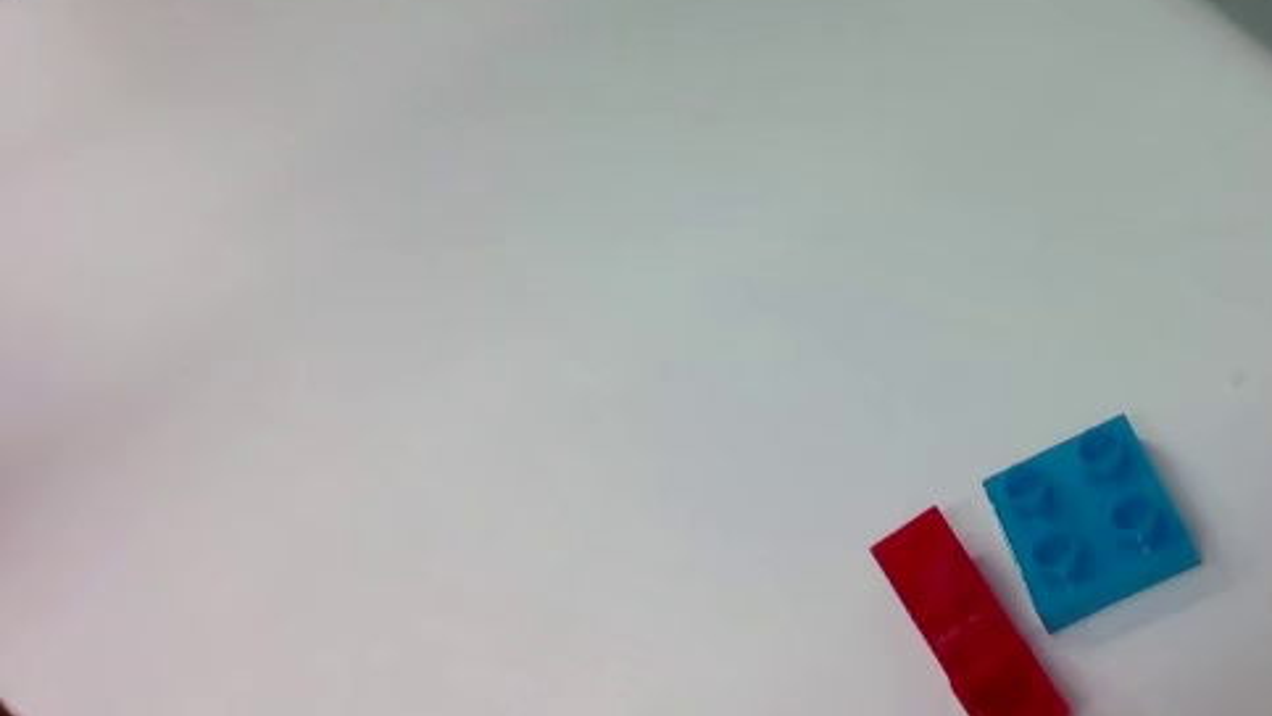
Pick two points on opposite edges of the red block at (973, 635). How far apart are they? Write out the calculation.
Physical span ~ 1.5 cm
Endpoints: (936, 660), (1007, 614)
Span in pixels = sqrt((1007 - 936)**2 + (660 - 614)**2) = 85 px
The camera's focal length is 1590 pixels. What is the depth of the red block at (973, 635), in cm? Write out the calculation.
Depth = focal length * physical span / span in pixels = 1590 * 1.5 / 85 = 28.1 cm
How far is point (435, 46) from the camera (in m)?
0.51
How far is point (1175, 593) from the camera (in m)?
0.29
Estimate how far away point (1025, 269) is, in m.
0.36
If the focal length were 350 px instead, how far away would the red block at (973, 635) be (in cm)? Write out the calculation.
Depth = focal length * physical span / span in pixels = 350 * 1.5 / 85 = 6.2 cm
